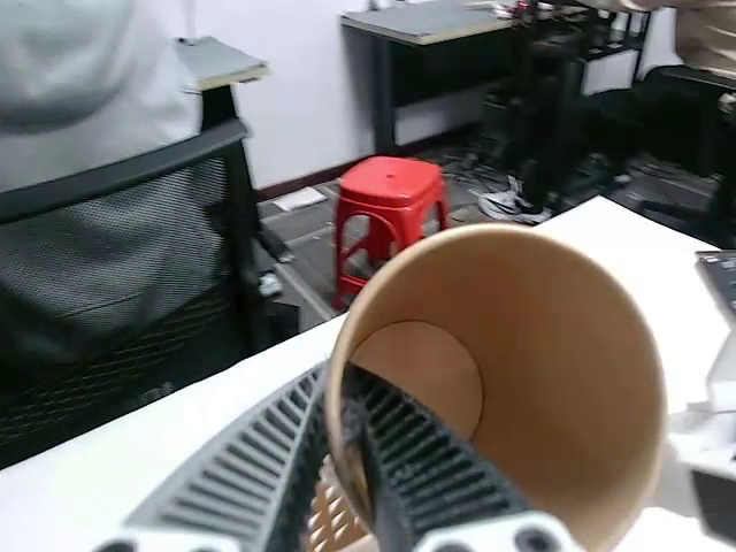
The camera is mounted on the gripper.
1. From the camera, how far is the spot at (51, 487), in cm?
42 cm
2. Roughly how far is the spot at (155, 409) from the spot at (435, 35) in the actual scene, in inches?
63 in
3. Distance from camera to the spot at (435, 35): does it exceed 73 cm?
yep
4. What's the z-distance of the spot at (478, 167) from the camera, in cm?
243 cm
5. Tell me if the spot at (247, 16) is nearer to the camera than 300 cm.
yep
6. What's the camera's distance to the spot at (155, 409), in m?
0.48 m
